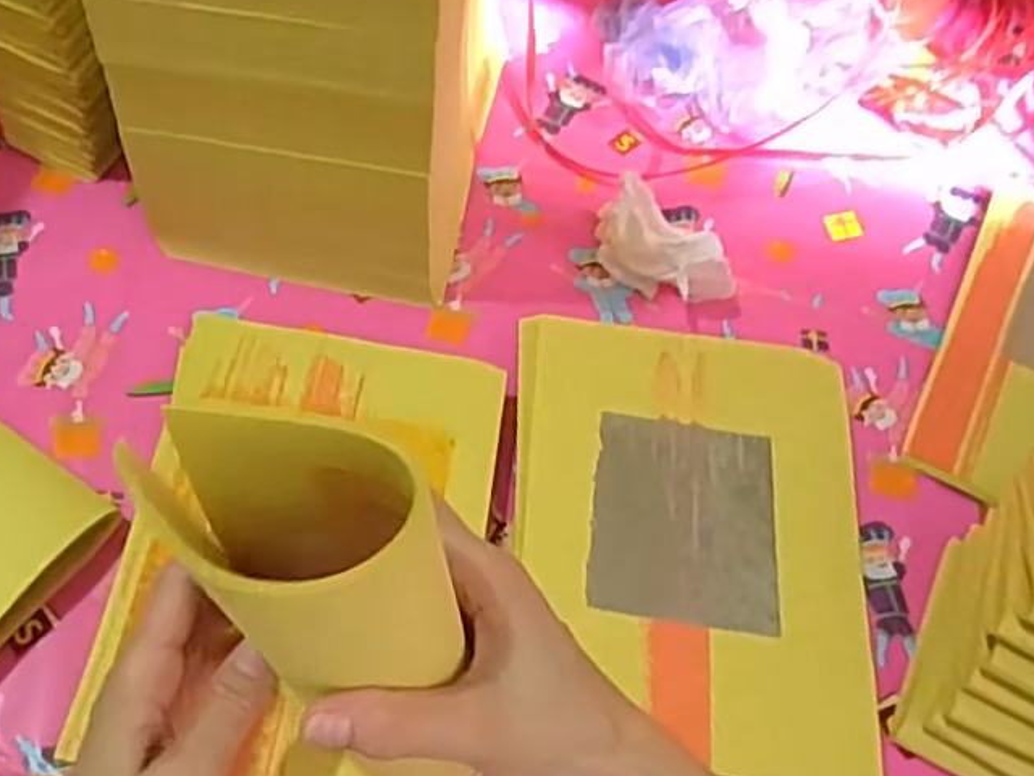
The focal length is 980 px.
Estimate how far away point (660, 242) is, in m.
0.542
